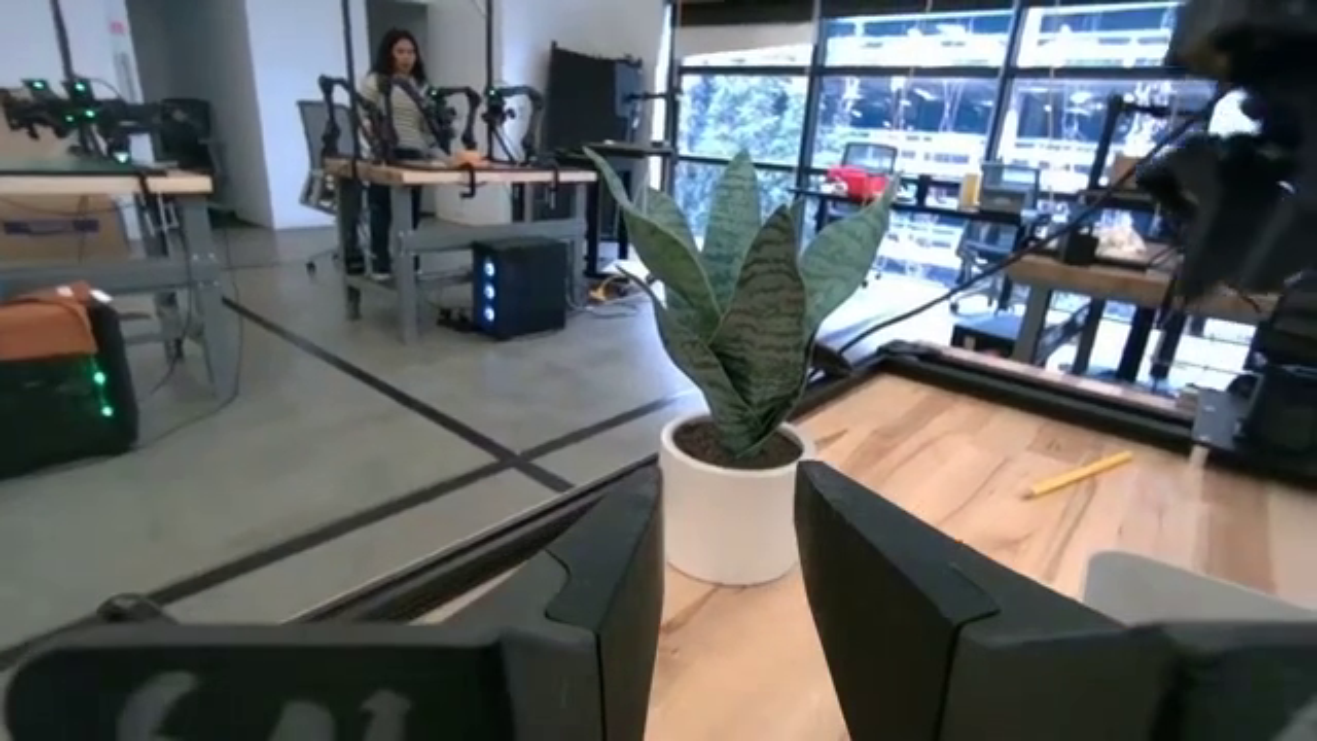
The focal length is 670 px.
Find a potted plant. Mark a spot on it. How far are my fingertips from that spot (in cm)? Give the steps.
Where the fingertips would meet: at (727, 494), depth: about 11.0 cm
Potted plant: at (752, 291), depth: about 32.3 cm
Ahead = object depth - fingertip depth = 32.3 - 11.0 = 21.3 cm
Right of the fingertips: about 3.2 cm
Down from the fingertips: about -6.1 cm
Straight-line distance = sqrt(ahead^2 + right^2 + down^2) = sqrt(21.3^2 + 3.2^2 + (-6.1)^2) = 22.4 cm
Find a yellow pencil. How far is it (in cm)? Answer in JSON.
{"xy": [1085, 472], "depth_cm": 57.6}
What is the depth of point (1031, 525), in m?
0.49
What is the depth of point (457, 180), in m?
3.06
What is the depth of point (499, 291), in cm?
343.9
